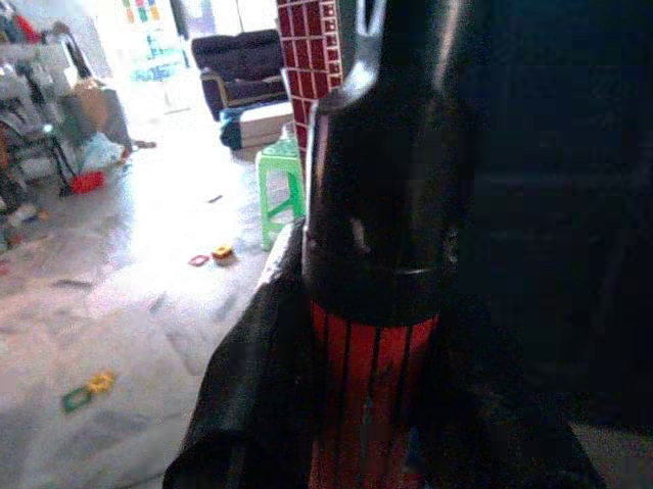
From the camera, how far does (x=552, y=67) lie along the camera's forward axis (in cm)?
60.7

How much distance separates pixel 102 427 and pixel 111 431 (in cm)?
3.3

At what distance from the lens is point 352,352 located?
64 millimetres

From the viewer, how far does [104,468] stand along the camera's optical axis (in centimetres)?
96.7

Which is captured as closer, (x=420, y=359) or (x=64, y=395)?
(x=420, y=359)

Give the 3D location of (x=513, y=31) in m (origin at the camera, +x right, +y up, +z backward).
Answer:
(0.271, 0.310, -0.597)

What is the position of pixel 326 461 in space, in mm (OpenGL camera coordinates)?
(0, -41, -78)

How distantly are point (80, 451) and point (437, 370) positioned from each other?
123.1cm

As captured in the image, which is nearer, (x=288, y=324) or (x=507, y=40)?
(x=288, y=324)

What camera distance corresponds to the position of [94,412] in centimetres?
111.0

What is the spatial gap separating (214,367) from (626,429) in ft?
3.711

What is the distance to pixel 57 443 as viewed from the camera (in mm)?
1040

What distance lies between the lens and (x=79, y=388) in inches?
46.92

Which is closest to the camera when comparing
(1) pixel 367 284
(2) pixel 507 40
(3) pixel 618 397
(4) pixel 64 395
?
(1) pixel 367 284

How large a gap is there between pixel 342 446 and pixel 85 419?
1.277m

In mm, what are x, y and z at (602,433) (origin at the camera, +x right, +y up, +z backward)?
(608, -417, -906)

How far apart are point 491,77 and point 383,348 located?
68.0 centimetres

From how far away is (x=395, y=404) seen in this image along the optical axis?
0.227ft

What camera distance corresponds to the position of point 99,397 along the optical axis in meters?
1.152

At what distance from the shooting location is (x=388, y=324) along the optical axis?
2.39 inches

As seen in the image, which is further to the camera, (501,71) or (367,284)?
(501,71)

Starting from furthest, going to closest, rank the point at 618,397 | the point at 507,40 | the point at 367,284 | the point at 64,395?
1. the point at 64,395
2. the point at 618,397
3. the point at 507,40
4. the point at 367,284
